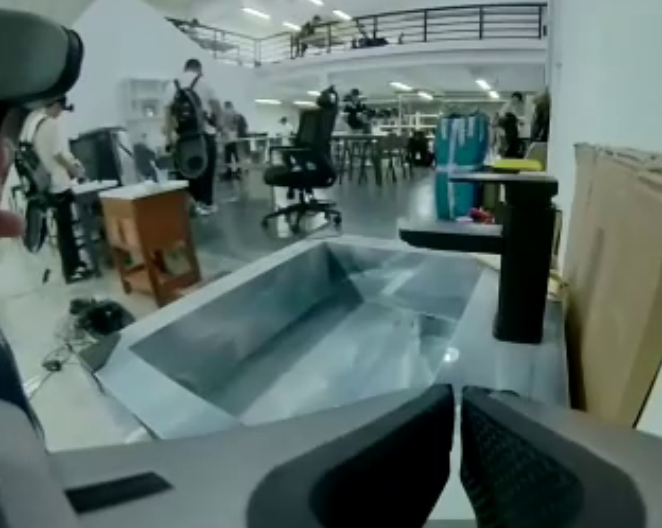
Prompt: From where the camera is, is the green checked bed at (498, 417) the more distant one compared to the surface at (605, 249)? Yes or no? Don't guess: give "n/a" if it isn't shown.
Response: n/a

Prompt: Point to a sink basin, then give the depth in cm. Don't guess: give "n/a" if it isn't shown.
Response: (293, 336), 59.3 cm

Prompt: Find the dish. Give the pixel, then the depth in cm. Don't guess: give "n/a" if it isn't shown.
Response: n/a

